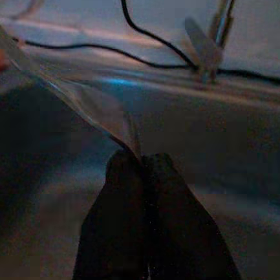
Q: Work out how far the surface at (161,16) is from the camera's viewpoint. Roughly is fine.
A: It's roughly 37 cm from the lens.
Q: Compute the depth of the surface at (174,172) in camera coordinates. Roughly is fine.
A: The surface at (174,172) sits about 8 cm away.
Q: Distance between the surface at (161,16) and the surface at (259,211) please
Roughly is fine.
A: Somewhere around 30 cm.
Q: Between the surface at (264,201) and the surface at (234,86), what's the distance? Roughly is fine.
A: Somewhere around 16 cm.
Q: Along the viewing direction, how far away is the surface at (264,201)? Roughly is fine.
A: 35 cm from the camera.
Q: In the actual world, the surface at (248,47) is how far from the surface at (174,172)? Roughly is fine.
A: 33 cm or so.
